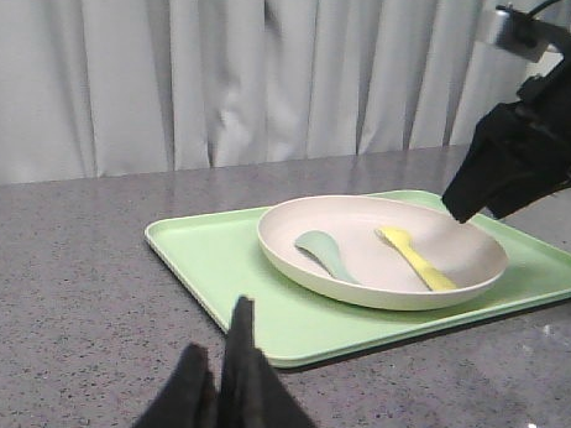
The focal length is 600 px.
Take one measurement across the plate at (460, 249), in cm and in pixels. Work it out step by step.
Real size ≈ 21.1 cm
Edges: (257, 232), (502, 273)
Size in the image = sqrt((502 - 257)^2 + (273 - 232)^2) = 248 px
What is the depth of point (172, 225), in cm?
62.2
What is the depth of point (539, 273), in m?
0.574
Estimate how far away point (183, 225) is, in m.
0.628
